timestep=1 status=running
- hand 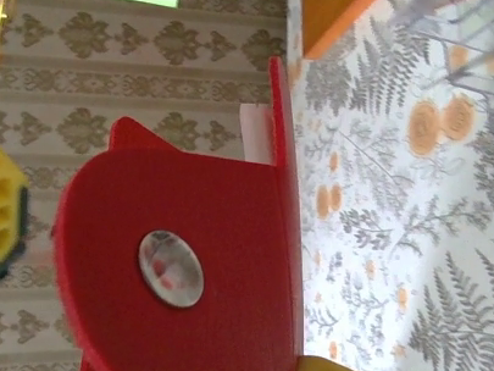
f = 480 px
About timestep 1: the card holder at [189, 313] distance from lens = 60 mm
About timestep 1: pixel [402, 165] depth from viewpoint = 366 mm
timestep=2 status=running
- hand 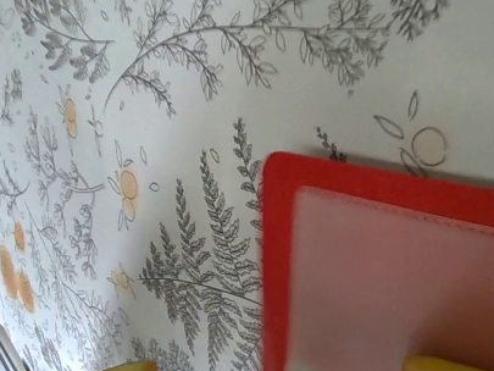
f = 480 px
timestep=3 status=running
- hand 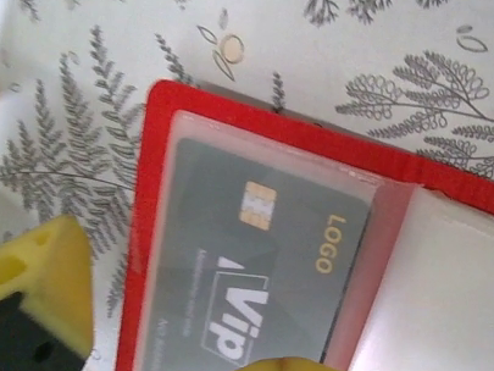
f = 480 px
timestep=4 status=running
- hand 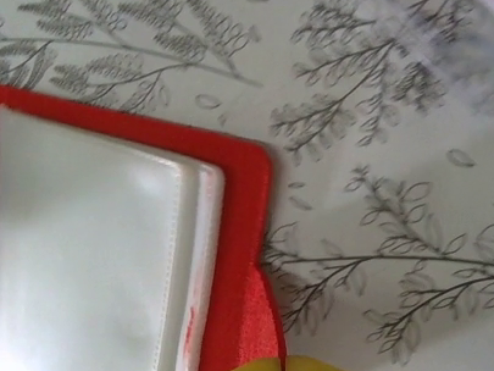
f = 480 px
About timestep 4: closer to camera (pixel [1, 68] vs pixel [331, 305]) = pixel [331, 305]
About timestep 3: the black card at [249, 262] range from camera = 124 mm
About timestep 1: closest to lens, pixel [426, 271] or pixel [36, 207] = pixel [426, 271]
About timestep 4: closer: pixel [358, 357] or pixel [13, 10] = pixel [358, 357]
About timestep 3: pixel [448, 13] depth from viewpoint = 99 mm
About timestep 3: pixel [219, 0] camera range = 132 mm
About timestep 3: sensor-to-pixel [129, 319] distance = 157 mm
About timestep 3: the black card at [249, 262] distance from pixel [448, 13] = 74 mm
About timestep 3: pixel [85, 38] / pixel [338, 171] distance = 105 mm
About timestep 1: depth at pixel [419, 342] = 336 mm
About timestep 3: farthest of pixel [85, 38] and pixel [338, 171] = pixel [85, 38]
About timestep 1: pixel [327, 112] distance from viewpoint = 531 mm
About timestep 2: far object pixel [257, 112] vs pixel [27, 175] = pixel [27, 175]
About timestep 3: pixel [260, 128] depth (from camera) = 117 mm
